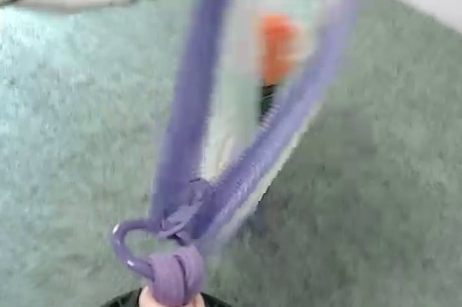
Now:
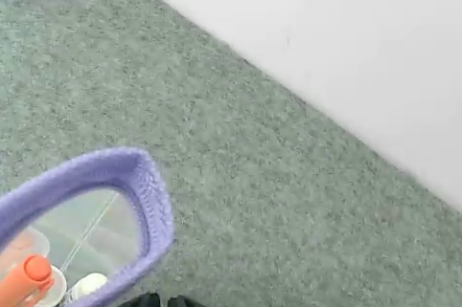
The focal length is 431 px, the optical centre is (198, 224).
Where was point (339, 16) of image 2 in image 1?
out of view
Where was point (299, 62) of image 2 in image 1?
out of view
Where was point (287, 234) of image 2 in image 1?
out of view
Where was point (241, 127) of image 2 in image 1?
[454, 87]
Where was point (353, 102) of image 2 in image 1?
out of view
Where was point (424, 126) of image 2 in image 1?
out of view
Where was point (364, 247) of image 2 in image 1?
out of view
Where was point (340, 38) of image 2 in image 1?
out of view
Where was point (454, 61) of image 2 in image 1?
out of view
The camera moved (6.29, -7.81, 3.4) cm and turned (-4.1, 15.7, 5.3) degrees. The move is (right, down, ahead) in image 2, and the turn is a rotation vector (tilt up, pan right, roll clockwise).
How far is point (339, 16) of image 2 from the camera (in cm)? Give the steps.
Match in image 1: out of view, so can't triangulate
Estimated depth: about 33.5 cm
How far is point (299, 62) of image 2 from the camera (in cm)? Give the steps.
Match in image 1: out of view, so can't triangulate
Estimated depth: about 38.6 cm
